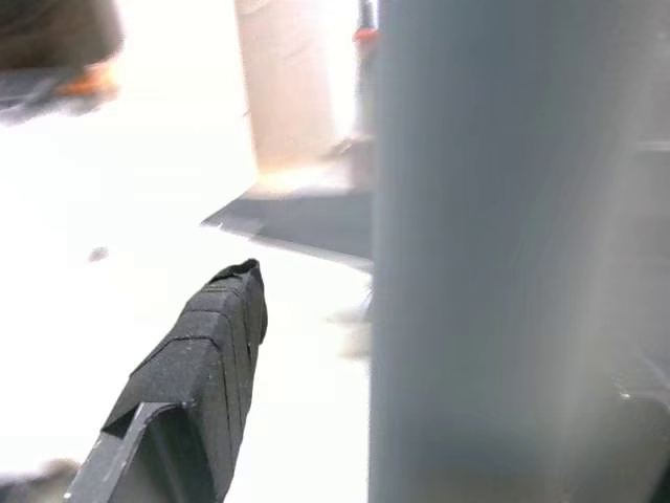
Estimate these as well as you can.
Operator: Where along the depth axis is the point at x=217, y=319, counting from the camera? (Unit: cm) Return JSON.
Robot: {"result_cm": 7.6}
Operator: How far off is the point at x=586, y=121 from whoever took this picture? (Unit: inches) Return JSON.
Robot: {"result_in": 1.7}
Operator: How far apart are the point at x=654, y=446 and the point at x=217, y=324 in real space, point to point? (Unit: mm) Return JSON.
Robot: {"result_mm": 70}
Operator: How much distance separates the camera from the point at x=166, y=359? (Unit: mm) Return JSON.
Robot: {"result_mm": 67}
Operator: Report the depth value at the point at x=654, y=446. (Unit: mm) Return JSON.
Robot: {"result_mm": 62}
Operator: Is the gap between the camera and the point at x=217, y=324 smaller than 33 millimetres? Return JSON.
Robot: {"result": false}
